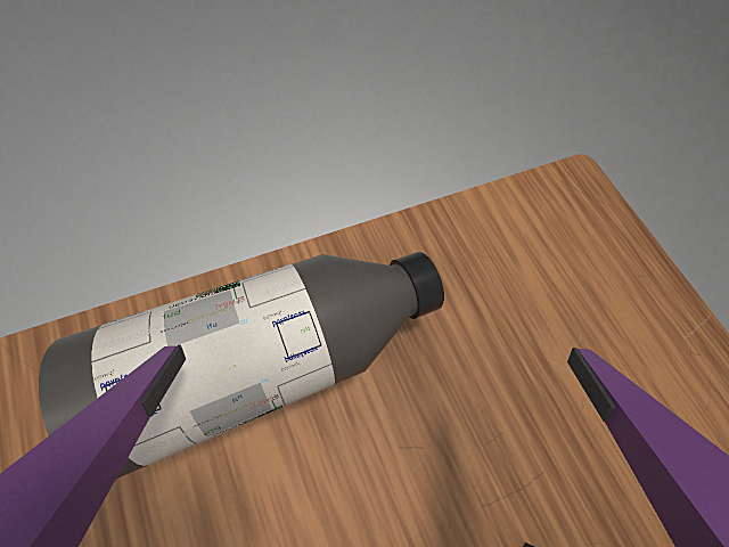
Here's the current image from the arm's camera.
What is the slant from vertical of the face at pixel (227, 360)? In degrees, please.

72

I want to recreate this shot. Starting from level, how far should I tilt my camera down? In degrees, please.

65

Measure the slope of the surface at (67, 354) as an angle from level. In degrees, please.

29

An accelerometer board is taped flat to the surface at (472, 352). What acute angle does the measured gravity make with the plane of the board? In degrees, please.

90

